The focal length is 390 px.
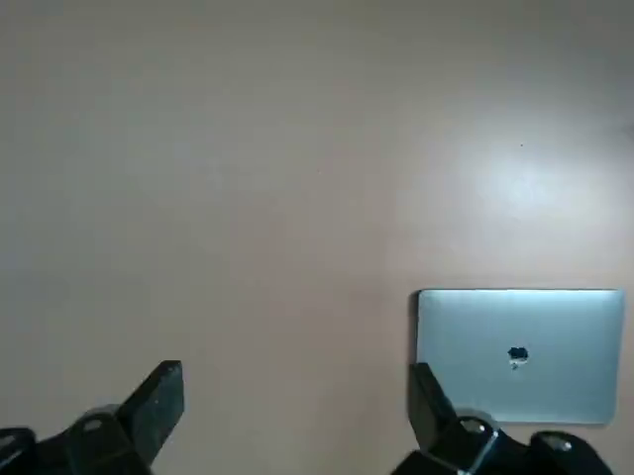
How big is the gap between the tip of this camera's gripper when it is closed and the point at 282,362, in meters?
0.454

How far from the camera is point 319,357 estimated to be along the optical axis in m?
0.585

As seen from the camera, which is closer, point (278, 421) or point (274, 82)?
point (274, 82)

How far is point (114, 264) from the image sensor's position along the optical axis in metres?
0.577

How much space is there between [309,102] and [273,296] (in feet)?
0.936

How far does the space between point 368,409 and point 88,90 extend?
628mm

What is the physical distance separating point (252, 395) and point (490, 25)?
0.637 meters

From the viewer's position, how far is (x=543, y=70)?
0.524 metres

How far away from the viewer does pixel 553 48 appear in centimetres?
51.9

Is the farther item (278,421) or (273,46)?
(278,421)

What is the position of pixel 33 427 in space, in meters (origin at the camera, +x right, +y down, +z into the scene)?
(-0.458, 0.298, 0.612)

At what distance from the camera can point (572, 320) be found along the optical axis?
559 millimetres

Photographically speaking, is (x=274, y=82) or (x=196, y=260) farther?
(x=196, y=260)

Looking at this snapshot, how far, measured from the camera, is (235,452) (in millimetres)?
609

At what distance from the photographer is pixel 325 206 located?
0.557 meters

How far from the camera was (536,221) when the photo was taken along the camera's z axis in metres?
0.551

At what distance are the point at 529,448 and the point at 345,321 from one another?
0.487 m

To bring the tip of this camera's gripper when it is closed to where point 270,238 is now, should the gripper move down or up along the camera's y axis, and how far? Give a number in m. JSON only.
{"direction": "up", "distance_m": 0.056}

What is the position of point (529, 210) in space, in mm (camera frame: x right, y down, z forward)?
(303, -47, 550)

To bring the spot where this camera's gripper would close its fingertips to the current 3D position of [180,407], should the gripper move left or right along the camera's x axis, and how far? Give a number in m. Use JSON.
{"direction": "left", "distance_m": 0.042}

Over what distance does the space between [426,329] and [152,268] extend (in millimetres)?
419

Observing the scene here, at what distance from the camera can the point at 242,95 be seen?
21.27 inches

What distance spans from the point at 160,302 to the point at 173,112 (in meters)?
0.281

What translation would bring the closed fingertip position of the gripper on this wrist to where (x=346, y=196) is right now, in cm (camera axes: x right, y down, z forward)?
(4.8, -11.8, 39.9)

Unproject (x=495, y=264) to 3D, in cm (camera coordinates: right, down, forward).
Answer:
(25.9, 3.2, 56.1)
